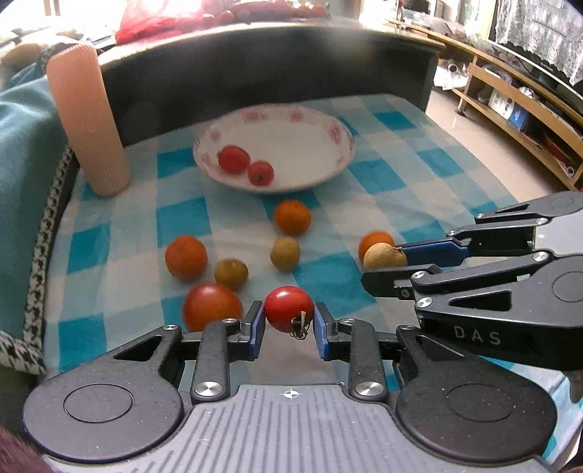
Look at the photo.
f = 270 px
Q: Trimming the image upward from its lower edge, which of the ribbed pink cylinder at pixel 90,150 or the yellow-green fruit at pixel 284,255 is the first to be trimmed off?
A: The yellow-green fruit.
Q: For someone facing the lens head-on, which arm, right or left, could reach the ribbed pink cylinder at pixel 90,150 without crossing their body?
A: Right.
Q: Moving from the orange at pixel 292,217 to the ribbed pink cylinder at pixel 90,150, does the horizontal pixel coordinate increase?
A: No.
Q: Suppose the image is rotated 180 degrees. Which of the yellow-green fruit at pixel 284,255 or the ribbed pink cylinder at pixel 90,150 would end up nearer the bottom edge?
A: The ribbed pink cylinder.
